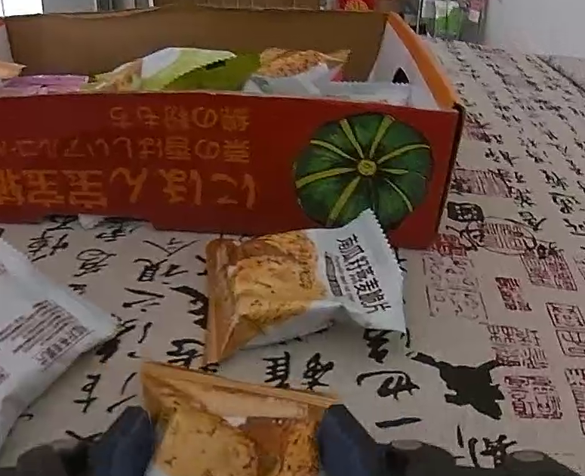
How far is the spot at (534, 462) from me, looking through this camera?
8 cm
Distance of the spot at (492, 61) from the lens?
61 cm
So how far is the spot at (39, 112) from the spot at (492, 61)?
54 cm
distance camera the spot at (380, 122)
22 cm
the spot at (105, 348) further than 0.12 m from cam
yes
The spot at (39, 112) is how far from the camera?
22 cm
